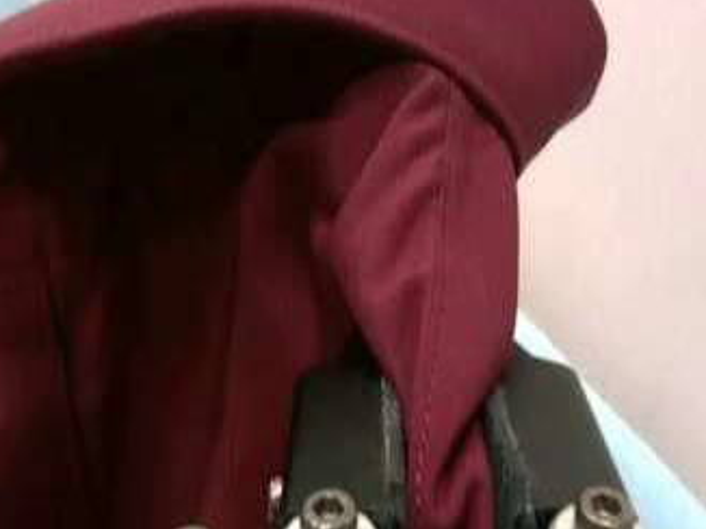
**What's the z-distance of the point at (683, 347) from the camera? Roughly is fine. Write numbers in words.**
fifty-nine centimetres

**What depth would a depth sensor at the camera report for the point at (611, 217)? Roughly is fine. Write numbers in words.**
sixty-two centimetres

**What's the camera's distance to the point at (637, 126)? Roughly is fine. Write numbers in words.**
sixty centimetres

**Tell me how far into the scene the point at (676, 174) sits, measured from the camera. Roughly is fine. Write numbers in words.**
fifty-eight centimetres

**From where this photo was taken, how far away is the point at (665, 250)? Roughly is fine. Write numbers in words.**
fifty-nine centimetres

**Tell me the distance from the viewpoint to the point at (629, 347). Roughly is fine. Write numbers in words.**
sixty-two centimetres

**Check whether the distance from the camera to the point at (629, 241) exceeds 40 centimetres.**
yes

